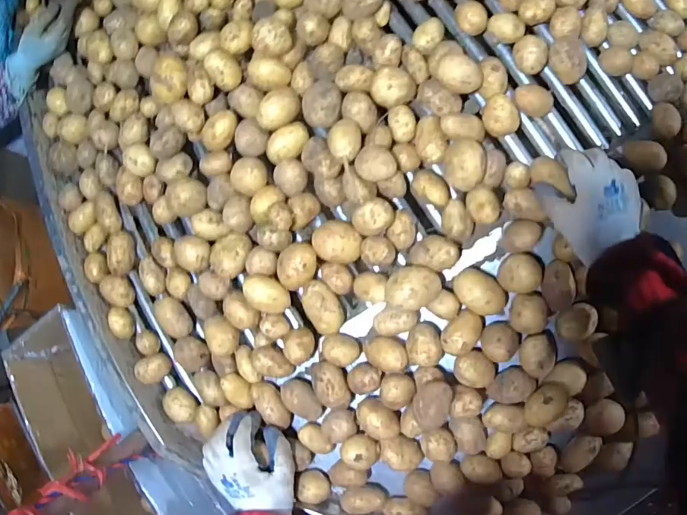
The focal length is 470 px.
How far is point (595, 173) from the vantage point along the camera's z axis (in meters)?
0.400

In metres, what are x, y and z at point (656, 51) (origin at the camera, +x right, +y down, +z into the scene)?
(0.380, -0.251, 0.442)

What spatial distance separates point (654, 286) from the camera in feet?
1.123

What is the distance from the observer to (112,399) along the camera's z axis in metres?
0.623

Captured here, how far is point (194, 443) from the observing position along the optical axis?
1.991 feet

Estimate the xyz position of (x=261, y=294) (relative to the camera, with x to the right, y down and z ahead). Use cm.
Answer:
(-9.5, 4.3, 53.1)

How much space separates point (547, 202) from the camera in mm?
453

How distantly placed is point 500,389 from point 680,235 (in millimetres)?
288

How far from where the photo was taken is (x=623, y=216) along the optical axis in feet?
1.276

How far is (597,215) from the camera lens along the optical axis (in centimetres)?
39.1

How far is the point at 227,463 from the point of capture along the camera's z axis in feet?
1.616

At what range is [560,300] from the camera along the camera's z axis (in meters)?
0.479

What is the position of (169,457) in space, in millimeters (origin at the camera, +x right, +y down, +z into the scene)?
(-246, 270, 563)

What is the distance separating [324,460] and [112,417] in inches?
13.84

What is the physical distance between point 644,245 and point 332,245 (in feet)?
1.072
